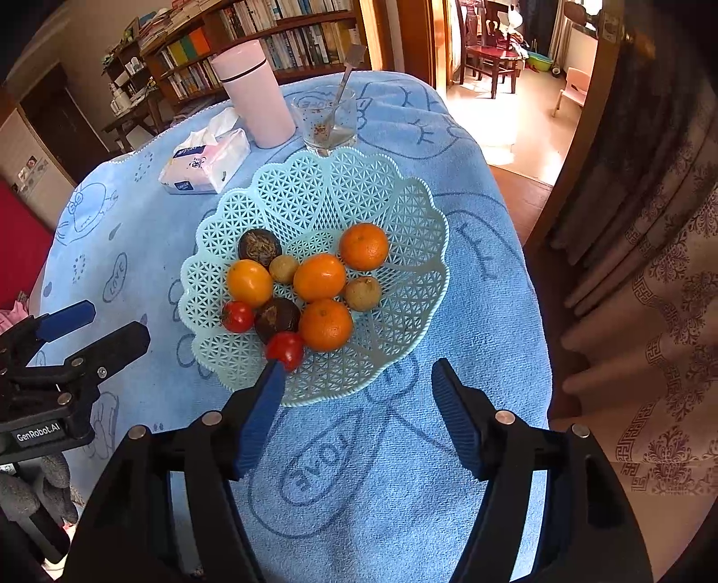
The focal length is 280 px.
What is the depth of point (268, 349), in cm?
18.2
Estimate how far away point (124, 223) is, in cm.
34.6
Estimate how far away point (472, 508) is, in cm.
12.9
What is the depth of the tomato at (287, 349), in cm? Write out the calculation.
Real span ≈ 2.6 cm
Endpoints: (270, 339), (303, 358)
Span in the image = √((303 - 270)² + (358 - 339)²) = 38 px
Depth = focal length × real span / span in the image = 280 × 2.6 / 38 = 19.2 cm
